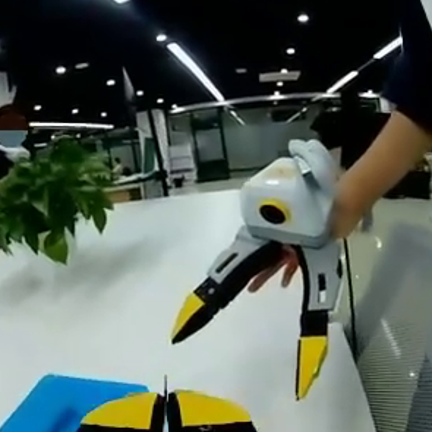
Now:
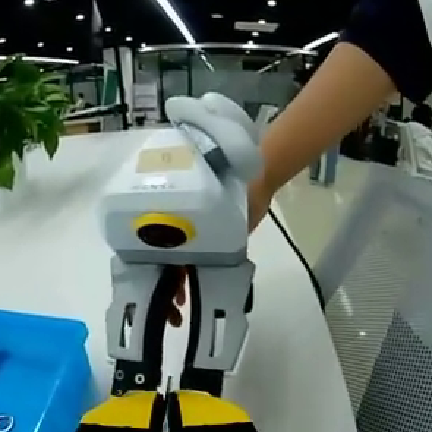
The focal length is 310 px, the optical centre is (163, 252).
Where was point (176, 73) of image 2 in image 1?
[208, 132]
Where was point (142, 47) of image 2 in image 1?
[174, 108]
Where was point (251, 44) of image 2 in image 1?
[277, 95]
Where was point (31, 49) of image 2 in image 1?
[66, 115]
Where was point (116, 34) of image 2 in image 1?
[148, 97]
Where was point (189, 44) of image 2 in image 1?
[218, 101]
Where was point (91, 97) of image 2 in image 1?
[129, 162]
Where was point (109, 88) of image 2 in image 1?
[147, 155]
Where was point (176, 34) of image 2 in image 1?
[204, 92]
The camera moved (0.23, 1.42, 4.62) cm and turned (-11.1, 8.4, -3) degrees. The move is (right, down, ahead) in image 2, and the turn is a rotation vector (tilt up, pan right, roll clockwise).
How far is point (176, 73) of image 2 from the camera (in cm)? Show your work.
Match in image 1: (208, 132)
Lens distortion: too large to triangulate
Estimated depth ≈ 495.8 cm
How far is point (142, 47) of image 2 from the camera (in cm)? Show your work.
Match in image 1: (174, 108)
Lens distortion: too large to triangulate
Estimated depth ≈ 477.8 cm
